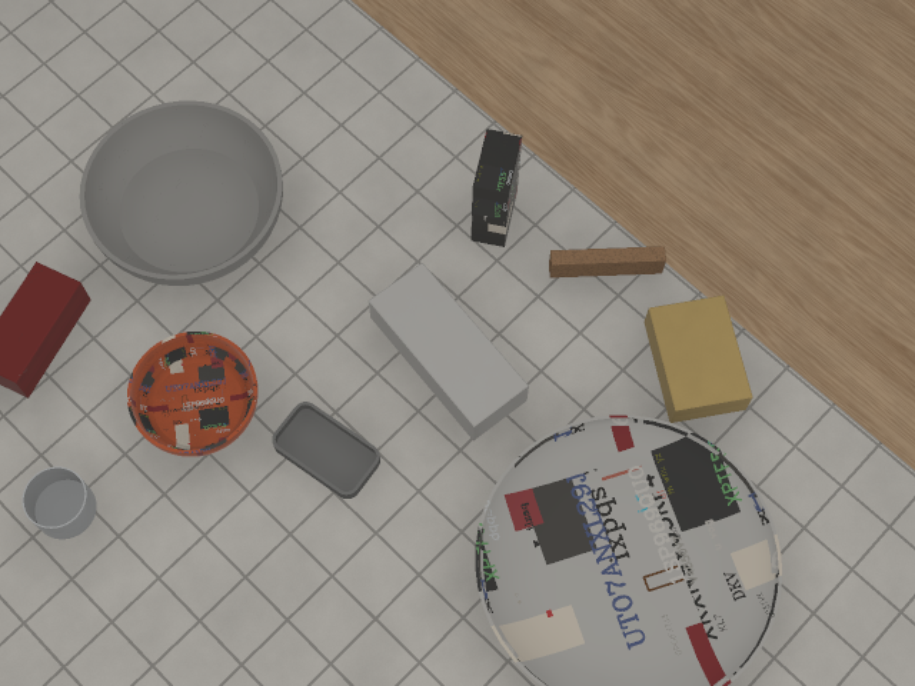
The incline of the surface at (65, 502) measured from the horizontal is 0 degrees.
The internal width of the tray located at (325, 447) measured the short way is 1.4 inches.
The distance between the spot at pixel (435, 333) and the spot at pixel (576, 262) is 4.7 inches.
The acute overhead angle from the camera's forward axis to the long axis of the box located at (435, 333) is 39 degrees.
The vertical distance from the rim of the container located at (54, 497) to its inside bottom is 1.1 inches.
